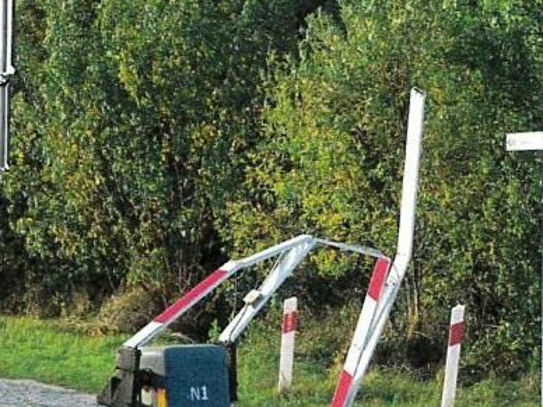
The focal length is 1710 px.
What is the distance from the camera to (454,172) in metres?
19.7

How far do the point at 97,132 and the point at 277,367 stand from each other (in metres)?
7.79

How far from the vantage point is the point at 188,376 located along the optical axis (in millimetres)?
9060

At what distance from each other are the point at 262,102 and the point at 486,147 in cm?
596

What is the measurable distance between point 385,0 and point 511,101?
95.7 inches

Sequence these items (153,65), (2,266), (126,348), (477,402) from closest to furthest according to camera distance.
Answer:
(126,348) → (477,402) → (153,65) → (2,266)

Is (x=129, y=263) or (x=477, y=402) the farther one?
(x=129, y=263)

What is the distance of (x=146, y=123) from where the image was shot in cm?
2643

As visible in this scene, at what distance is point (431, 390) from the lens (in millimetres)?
18620

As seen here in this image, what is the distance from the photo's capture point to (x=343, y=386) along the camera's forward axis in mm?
9931

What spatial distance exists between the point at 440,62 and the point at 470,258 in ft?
7.45

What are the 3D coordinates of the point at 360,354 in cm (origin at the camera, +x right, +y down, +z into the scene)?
(52, 88, 992)

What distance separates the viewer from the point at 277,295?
23426 mm

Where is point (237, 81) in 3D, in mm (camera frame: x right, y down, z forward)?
(-508, -1790, 25294)

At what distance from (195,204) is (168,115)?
1431mm

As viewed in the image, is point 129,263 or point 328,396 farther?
point 129,263

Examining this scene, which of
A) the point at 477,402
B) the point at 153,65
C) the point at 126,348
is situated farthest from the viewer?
the point at 153,65

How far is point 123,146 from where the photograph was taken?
26.8 m

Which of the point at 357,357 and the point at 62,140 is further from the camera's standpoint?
the point at 62,140

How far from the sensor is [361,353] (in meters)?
9.92

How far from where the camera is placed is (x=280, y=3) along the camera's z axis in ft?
86.2

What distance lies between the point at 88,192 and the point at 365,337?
1832 centimetres

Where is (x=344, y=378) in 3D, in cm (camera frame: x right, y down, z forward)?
(43, 102, 990)
